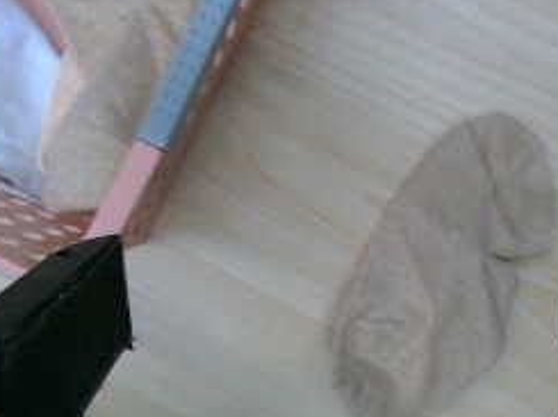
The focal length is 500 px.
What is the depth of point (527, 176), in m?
0.251
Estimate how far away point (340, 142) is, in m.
0.255
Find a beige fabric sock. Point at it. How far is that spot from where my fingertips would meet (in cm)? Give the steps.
Where the fingertips would meet: at (343, 254), depth ≈ 11.2 cm
Beige fabric sock: at (442, 270), depth ≈ 25.5 cm
Forward = object depth − fingertip depth = 25.5 − 11.2 = 14.3 cm
Right of the fingertips ≈ 6.3 cm
Down from the fingertips ≈ 1.7 cm
Distance = √(forward² + right² + down²) = √(14.3² + 6.3² + 1.7²) = 15.7 cm
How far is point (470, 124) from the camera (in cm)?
25.1
